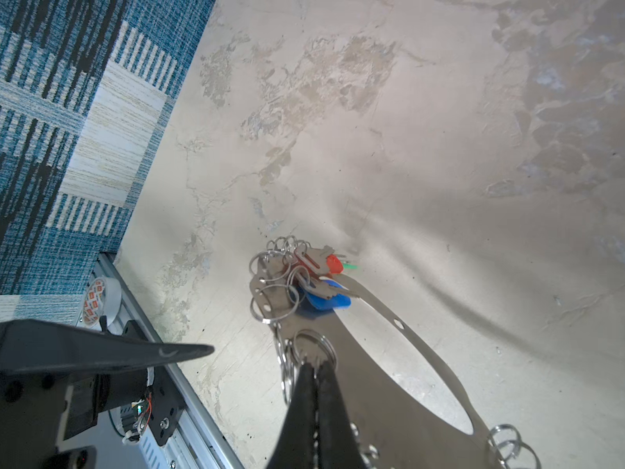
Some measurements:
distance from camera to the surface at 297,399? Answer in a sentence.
The surface at 297,399 is at a depth of 7.6 cm.
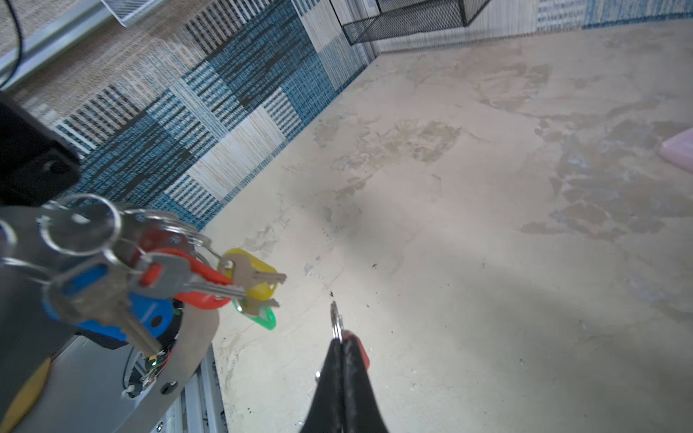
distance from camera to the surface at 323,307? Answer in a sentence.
The surface at 323,307 is at a depth of 30.8 cm.
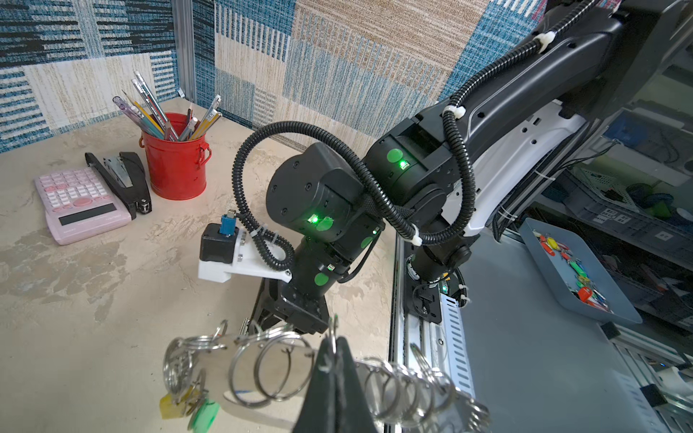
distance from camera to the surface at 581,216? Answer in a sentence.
The surface at 581,216 is at a depth of 174.6 cm.
